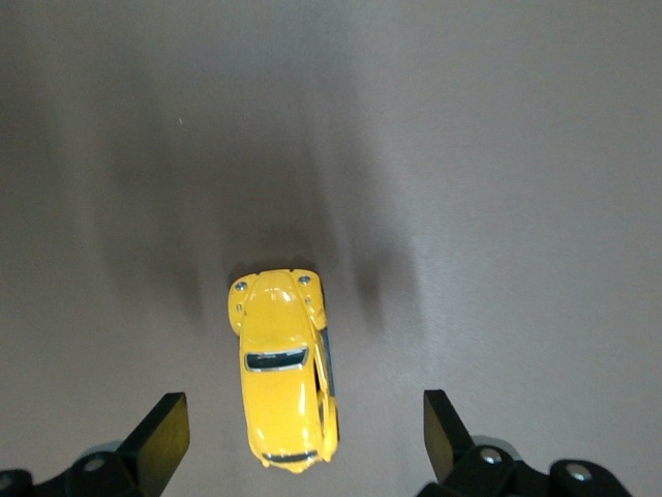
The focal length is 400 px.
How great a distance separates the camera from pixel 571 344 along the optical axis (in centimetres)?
21.2

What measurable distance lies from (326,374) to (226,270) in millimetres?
76

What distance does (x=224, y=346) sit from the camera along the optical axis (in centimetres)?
21.6

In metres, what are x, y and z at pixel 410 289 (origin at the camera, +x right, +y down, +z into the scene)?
(0.040, 0.021, 0.211)

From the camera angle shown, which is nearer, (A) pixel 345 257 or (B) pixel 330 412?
(B) pixel 330 412

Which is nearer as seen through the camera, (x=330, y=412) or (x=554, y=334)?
(x=330, y=412)

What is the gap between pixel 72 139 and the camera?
0.671 ft

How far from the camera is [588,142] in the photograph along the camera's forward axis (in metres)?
0.198

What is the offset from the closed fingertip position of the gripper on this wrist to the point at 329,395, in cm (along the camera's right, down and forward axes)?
(0.9, 0.9, 2.6)

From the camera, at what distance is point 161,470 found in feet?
0.412

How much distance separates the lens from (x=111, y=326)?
8.51 inches

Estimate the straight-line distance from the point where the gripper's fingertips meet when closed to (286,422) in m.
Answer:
0.021

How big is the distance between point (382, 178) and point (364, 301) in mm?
65

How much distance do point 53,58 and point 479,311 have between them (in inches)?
9.98

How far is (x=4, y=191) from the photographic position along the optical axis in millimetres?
208

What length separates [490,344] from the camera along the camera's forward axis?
8.39 inches

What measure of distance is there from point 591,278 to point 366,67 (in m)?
0.158

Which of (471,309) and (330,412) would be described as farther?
(471,309)

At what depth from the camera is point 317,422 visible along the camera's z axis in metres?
0.178

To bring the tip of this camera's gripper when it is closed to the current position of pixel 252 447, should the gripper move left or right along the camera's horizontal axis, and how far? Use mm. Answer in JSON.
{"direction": "left", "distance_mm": 26}

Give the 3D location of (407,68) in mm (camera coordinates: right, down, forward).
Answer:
(36, -89, 197)

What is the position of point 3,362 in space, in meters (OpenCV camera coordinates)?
(-0.182, 0.062, 0.219)

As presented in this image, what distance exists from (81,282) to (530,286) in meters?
0.239

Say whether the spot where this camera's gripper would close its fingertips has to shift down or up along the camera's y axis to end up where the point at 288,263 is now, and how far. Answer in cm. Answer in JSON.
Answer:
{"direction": "up", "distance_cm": 5.3}

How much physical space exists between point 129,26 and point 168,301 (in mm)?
140
